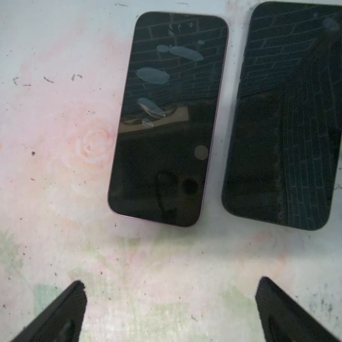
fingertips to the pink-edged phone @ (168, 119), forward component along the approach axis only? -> roughly 0.084 m
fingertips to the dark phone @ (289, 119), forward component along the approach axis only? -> roughly 0.077 m
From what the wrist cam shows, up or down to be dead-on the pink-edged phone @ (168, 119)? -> up
